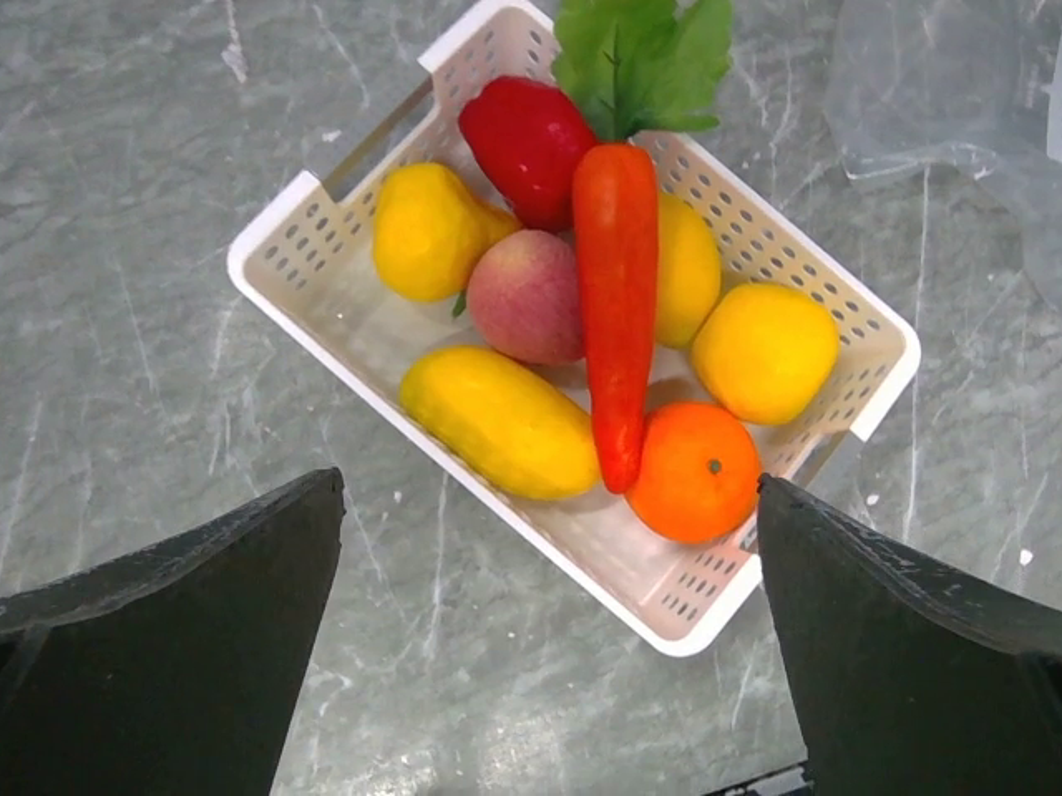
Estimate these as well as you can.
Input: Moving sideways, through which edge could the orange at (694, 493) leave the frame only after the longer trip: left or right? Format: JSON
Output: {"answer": "left"}
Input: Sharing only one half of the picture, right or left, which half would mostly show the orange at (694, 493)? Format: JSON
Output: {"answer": "right"}
